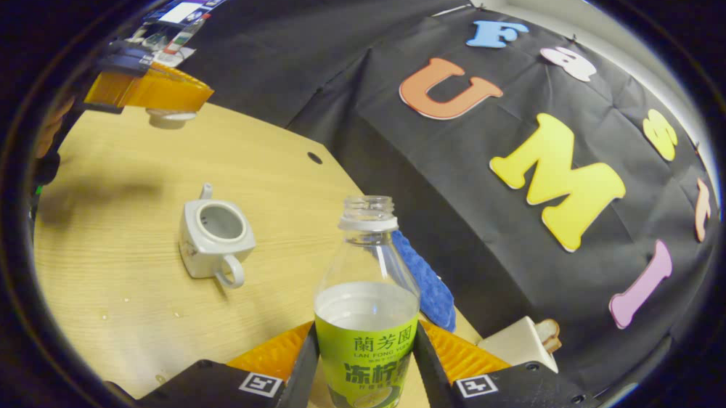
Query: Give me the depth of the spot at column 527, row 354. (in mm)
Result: 242mm.
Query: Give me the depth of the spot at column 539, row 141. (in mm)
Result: 521mm.
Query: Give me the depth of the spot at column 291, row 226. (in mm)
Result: 331mm.
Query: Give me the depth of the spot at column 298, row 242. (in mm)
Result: 308mm.
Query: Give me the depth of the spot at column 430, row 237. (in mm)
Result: 642mm.
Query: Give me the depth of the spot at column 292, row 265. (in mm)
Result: 262mm.
